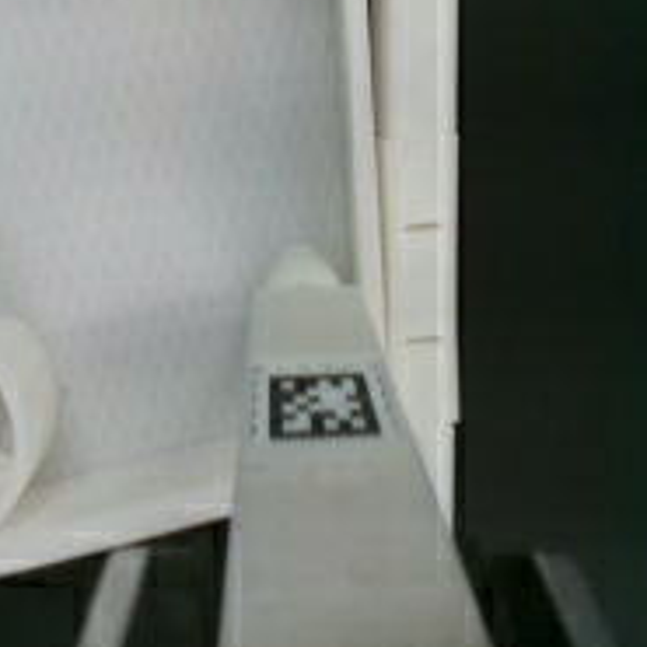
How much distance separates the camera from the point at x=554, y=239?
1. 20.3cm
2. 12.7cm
1
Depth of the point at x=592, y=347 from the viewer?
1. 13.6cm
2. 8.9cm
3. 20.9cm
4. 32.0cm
3
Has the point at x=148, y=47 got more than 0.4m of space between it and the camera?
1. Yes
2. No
2
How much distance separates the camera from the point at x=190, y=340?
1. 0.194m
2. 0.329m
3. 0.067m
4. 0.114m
1
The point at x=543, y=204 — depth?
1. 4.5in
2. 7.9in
2
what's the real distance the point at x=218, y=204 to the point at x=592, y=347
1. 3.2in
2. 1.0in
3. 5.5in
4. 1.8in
3
